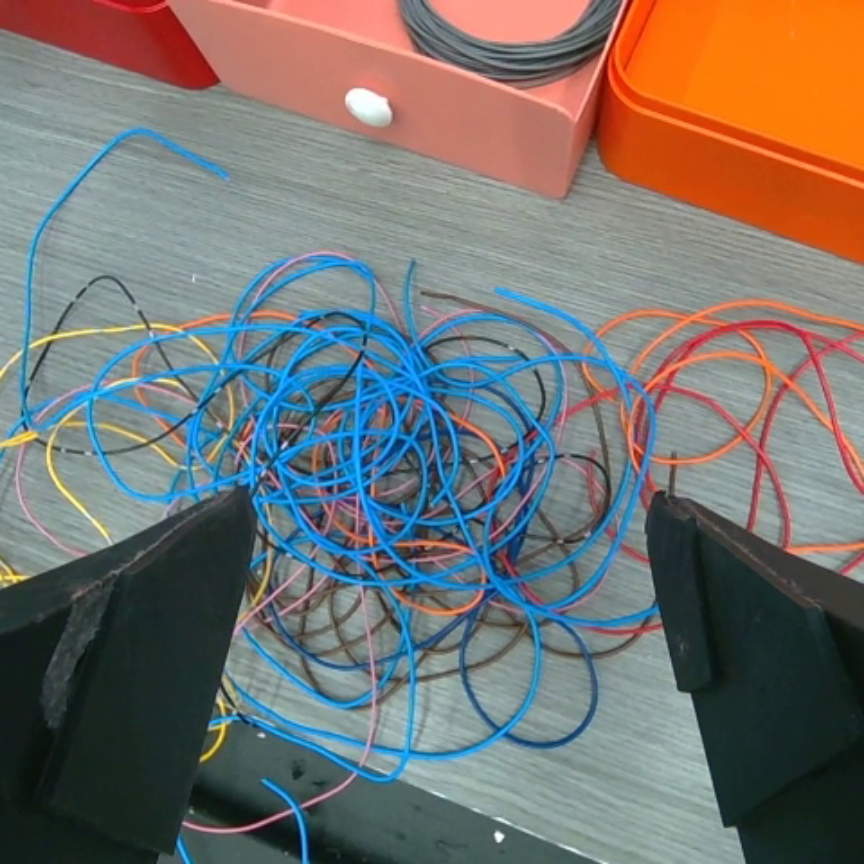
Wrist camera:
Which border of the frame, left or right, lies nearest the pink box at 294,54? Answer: Left
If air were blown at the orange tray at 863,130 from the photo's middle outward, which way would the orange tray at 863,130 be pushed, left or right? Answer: Right
